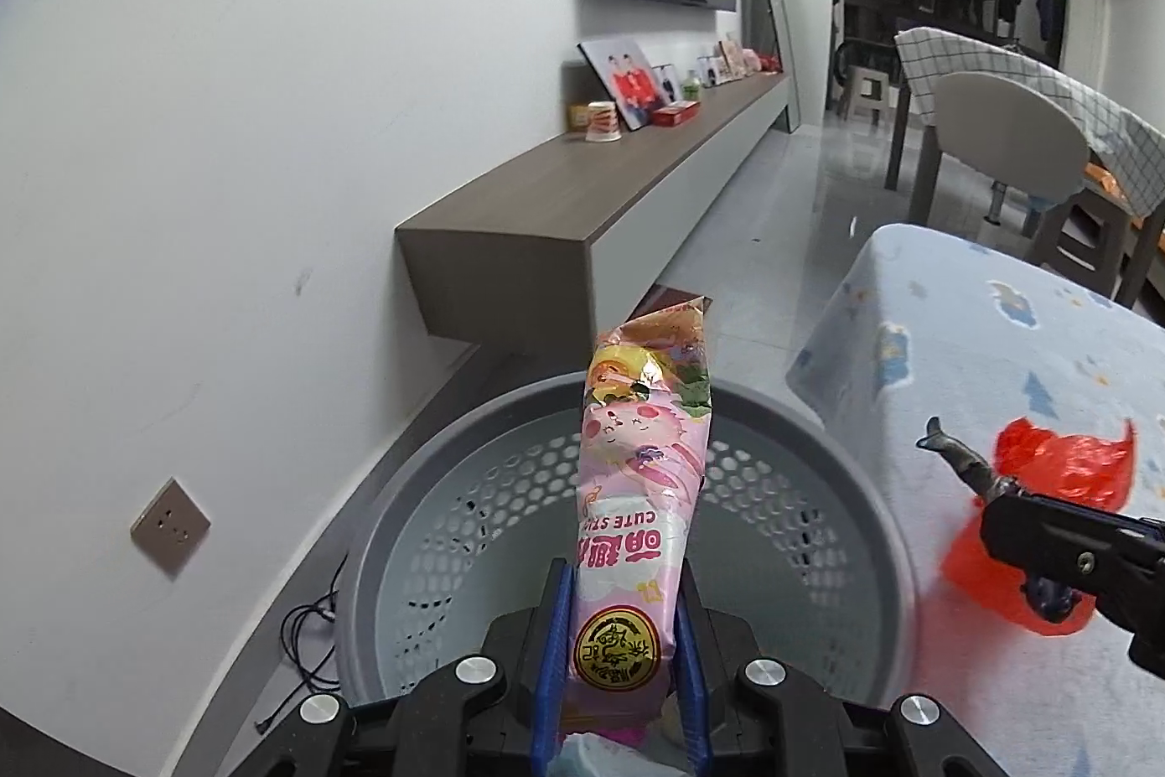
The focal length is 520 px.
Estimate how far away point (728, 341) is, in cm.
106.6
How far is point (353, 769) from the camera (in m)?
0.060
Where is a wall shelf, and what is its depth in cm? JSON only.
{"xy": [587, 194], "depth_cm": 69.9}
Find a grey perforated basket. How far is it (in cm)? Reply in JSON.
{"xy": [855, 505], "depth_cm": 23.3}
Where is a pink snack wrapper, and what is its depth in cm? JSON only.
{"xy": [641, 488], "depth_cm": 12.0}
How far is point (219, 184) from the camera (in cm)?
38.0
